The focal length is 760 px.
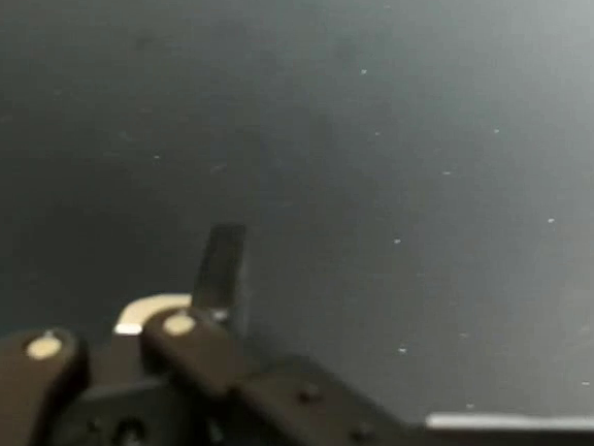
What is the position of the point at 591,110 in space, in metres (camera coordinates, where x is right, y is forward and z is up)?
(0.132, 0.334, 0.050)

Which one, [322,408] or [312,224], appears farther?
[312,224]

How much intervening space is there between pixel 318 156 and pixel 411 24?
0.073m

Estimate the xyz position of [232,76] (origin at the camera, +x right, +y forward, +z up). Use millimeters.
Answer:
(-29, 341, 67)

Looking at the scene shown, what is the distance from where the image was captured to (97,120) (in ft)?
1.154

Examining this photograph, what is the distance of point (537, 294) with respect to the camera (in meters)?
0.361

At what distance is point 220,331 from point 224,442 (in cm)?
1.9

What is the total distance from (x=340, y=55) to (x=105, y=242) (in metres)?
0.144

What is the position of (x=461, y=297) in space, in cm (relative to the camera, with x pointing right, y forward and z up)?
(7.9, 36.5, -3.6)

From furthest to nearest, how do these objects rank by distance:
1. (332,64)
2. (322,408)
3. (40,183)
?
(40,183) > (332,64) > (322,408)

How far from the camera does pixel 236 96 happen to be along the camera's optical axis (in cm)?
34.4

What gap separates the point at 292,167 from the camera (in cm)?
35.2

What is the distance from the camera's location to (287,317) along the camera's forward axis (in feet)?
1.227

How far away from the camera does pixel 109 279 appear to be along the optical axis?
0.374m

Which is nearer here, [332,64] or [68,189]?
[332,64]

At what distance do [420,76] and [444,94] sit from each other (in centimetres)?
1.4

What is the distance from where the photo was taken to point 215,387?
0.100m

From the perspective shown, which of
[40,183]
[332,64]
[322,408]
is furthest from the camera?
[40,183]

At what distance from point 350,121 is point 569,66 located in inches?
3.95

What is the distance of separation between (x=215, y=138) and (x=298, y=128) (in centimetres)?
3.9

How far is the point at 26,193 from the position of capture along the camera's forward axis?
0.365 metres

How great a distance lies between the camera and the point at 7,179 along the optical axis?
0.363 m

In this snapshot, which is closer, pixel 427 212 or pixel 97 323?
pixel 427 212
